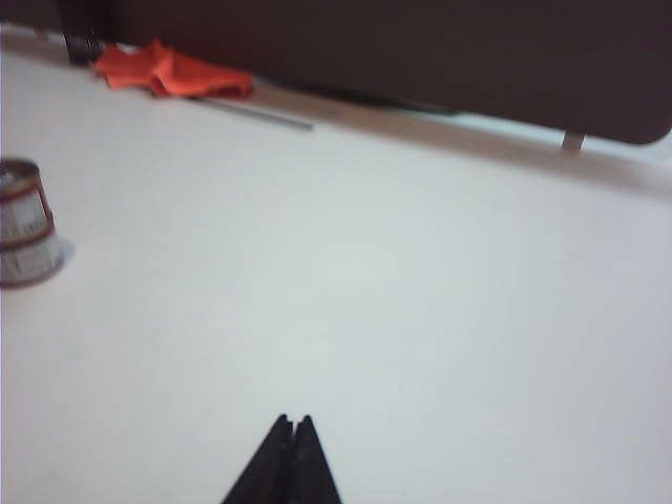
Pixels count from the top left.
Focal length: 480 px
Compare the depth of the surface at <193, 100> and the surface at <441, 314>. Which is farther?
surface at <193, 100>
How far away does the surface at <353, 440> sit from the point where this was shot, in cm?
25.5
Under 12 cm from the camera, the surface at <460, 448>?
no
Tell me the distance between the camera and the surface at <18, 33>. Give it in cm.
103.2
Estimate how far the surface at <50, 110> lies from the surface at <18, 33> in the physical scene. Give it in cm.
57.7
